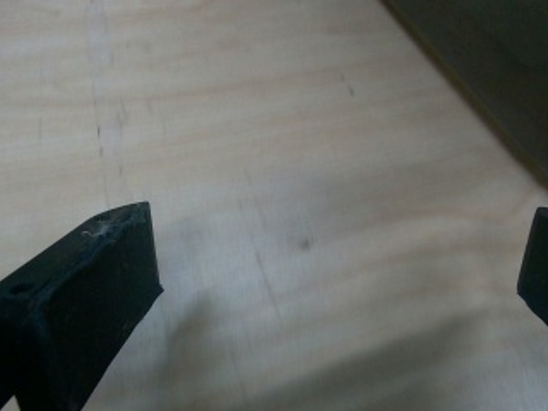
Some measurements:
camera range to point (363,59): 15.9 centimeters
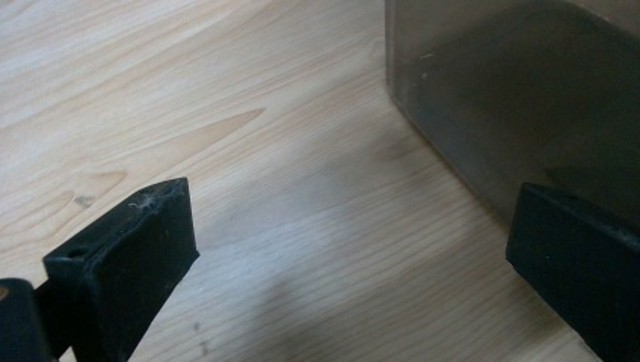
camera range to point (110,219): 6.8 centimeters
